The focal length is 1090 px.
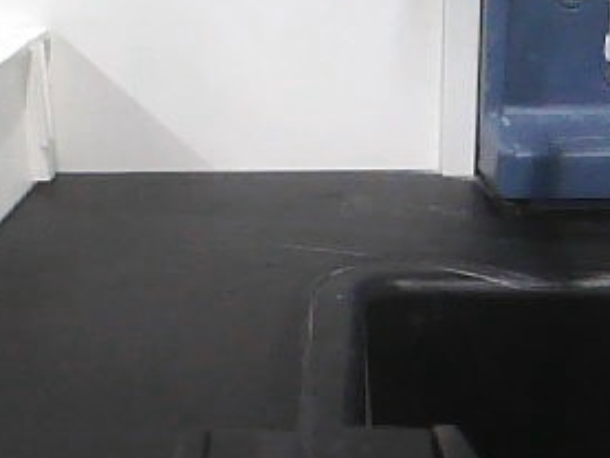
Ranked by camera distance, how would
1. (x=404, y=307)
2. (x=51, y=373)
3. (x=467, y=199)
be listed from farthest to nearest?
(x=467, y=199) → (x=404, y=307) → (x=51, y=373)

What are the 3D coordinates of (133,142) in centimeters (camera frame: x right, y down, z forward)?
(-13.4, -6.8, 84.4)

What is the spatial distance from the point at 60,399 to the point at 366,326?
0.574 feet

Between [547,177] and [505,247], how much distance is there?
6.4cm

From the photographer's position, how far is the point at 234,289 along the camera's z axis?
642 millimetres

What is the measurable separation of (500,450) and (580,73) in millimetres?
289

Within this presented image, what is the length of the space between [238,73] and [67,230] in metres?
0.181

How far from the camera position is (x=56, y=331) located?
600mm

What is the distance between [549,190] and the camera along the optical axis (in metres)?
0.716

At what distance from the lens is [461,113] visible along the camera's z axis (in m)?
0.805

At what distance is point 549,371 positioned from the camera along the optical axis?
62.7cm

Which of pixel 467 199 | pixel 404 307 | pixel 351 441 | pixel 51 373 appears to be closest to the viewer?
pixel 351 441

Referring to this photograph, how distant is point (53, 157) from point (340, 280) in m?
0.304

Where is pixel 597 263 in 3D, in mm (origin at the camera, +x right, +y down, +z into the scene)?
(177, 21, 655)

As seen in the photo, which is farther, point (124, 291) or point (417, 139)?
point (417, 139)

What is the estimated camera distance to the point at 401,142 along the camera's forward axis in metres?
0.830

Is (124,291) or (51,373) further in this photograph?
(124,291)

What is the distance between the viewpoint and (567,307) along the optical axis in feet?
2.023

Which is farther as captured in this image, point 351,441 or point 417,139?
point 417,139

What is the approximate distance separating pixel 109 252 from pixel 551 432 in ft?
0.981

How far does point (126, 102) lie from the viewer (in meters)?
0.832

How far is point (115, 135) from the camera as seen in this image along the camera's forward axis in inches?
33.18

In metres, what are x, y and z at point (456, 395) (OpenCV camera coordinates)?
(0.089, 0.098, 0.636)
